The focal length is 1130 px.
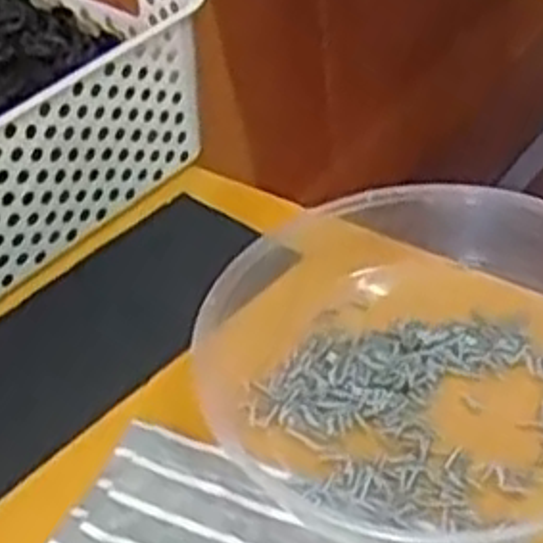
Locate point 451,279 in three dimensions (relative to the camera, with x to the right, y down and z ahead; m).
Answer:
(0.099, 0.004, 0.617)

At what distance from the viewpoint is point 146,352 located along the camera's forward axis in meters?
0.847

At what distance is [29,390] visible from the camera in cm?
83.7

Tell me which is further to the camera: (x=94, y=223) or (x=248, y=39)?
(x=248, y=39)

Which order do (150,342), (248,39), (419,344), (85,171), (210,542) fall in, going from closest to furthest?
(210,542)
(419,344)
(85,171)
(150,342)
(248,39)

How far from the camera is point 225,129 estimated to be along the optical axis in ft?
3.844

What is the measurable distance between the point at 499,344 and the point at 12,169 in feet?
0.880

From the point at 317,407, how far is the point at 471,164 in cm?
91.4

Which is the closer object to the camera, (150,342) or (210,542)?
(210,542)

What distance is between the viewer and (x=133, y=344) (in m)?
0.844

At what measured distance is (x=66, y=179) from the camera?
640mm

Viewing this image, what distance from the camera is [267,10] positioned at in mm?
1217

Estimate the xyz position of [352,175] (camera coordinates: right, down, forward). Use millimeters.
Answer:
(100, -120, 1402)

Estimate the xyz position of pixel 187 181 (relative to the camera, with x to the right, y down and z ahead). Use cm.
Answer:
(-5.2, -5.6, 70.8)

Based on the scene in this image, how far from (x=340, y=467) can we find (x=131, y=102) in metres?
0.251

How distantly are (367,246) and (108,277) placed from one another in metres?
0.255

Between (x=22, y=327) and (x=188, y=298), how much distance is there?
11.8 cm

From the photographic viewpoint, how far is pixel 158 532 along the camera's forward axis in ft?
1.703

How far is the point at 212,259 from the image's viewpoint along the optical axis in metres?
0.829

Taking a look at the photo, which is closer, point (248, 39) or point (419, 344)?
point (419, 344)

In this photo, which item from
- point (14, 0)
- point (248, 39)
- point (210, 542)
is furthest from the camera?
point (248, 39)

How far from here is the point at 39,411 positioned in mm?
839

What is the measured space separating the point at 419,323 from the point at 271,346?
7.9 centimetres
